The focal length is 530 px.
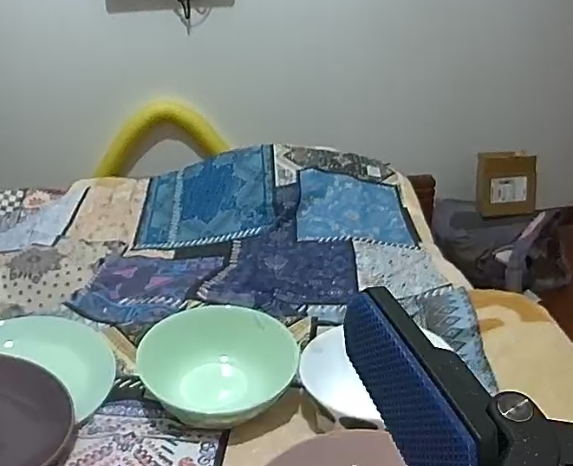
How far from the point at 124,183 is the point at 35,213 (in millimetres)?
196

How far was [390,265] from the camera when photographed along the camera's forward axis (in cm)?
75.9

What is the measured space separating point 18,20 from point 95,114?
0.421 metres

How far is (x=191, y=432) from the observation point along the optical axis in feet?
1.446

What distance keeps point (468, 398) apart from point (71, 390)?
0.483 meters

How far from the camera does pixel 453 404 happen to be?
9.0 cm

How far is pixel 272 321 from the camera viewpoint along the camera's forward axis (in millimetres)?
525

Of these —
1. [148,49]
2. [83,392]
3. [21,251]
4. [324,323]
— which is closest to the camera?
[83,392]

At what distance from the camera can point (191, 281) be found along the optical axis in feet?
2.269

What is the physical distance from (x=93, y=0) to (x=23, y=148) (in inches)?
23.12

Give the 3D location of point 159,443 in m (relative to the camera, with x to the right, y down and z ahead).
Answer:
(-0.094, 0.178, 0.416)

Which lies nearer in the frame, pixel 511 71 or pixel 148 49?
pixel 148 49

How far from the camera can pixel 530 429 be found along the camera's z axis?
80mm

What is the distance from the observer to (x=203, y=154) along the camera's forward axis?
1774 millimetres

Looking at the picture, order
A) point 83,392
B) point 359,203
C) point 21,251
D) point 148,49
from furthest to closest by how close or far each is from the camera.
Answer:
point 148,49 > point 359,203 > point 21,251 > point 83,392

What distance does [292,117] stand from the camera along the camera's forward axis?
176.0 cm

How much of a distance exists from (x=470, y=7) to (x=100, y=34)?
1.269 metres

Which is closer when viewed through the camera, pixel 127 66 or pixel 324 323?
pixel 324 323

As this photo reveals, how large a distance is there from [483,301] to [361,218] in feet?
1.199

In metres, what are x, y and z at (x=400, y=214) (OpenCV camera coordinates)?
(0.201, -0.026, 0.933)

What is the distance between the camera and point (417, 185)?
1.222m

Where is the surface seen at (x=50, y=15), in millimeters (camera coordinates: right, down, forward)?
(-749, -711, 1522)

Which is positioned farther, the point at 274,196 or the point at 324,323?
the point at 274,196
